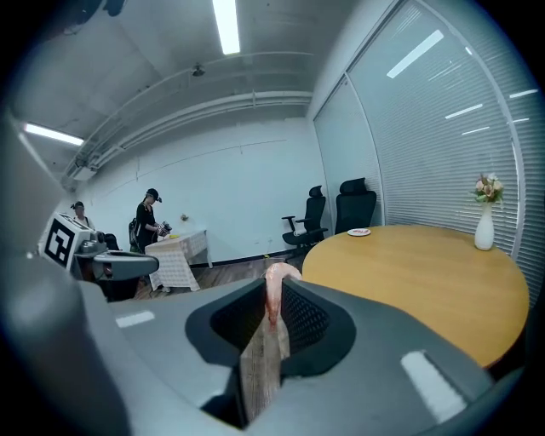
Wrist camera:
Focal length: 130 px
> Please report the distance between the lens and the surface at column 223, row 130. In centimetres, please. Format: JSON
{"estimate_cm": 201.8}
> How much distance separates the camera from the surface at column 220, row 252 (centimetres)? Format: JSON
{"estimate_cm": 219.5}
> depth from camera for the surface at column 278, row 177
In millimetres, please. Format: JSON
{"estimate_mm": 2155}
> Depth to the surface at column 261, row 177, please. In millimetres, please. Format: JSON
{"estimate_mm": 2139}
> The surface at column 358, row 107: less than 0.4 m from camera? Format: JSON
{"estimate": false}
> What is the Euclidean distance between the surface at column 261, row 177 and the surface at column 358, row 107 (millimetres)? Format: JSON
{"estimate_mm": 1673}
